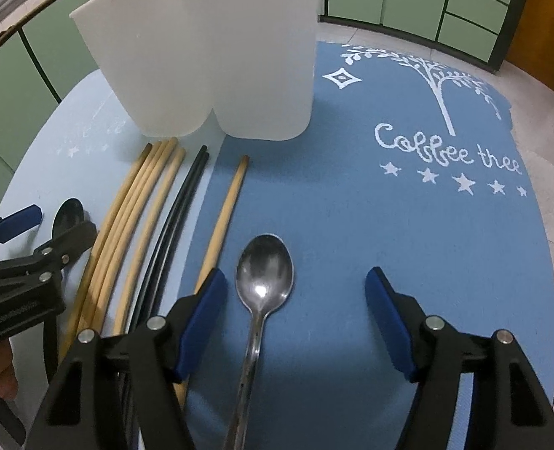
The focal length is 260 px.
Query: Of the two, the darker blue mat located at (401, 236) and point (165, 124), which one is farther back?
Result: point (165, 124)
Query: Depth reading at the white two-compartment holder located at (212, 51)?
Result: 4.2 in
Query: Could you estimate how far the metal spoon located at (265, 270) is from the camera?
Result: 4.7 in
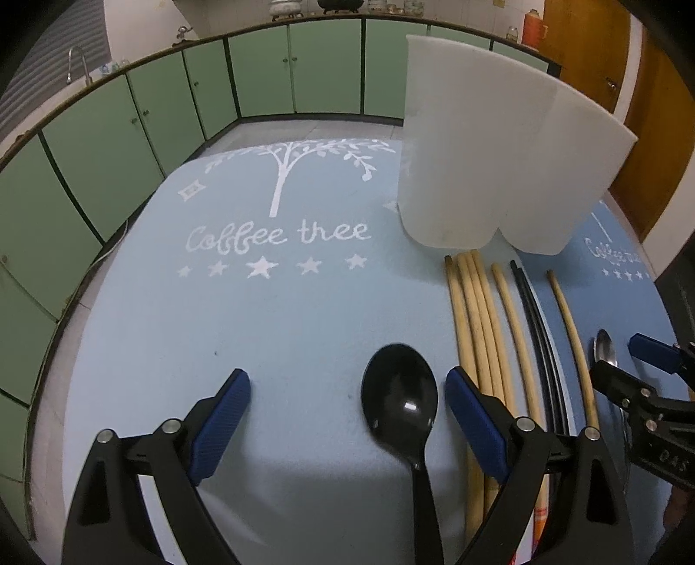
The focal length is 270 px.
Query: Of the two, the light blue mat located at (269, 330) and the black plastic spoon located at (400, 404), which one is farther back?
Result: the light blue mat
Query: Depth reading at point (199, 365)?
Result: 4.7 in
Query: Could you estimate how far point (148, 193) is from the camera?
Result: 39.8 in
